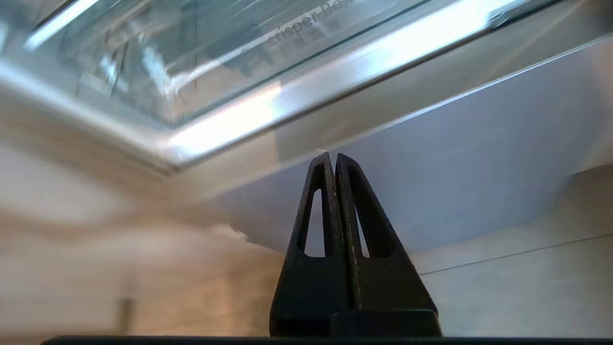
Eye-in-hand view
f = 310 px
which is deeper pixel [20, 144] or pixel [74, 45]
Pixel [20, 144].
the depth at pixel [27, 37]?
Approx. 28cm.
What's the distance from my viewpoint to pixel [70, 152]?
Approx. 42cm.
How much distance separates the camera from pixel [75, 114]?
Approx. 34cm.
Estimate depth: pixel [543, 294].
Approx. 84cm.
